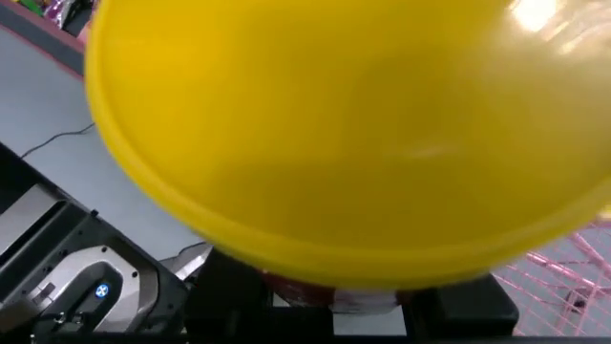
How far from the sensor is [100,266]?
15.62 inches

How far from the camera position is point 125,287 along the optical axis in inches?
15.37

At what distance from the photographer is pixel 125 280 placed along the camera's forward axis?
394 millimetres

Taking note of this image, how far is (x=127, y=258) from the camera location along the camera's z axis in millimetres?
411
